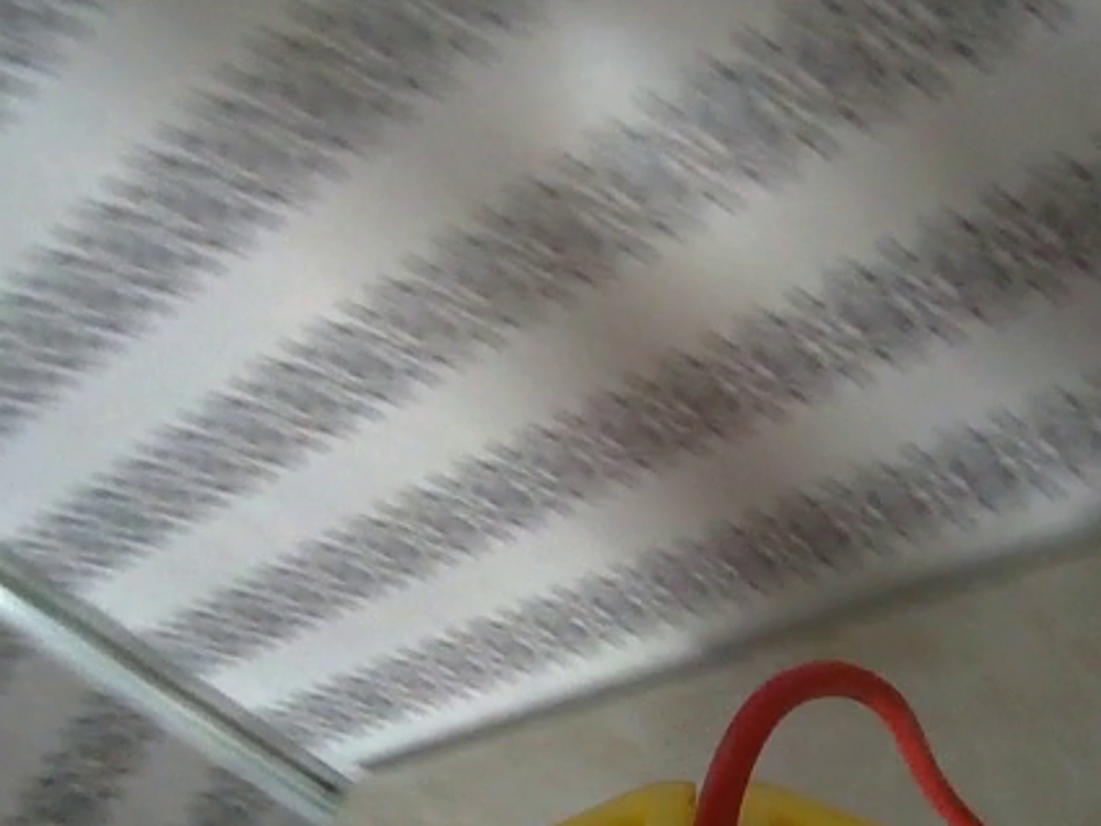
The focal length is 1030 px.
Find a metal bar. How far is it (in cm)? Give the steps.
Pixel: (92, 650)
Edge pixels: (70, 669), (106, 615)
Size in the image = √((106 − 70)² + (669 − 615)²) = 65 px
Real size ≈ 5.6 cm
Depth = focal length × real size / size in the image = 1030 × 5.6 / 65 = 88.7 cm
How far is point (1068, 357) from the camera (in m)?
0.570
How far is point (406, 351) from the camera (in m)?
0.647
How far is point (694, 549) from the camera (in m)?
0.726
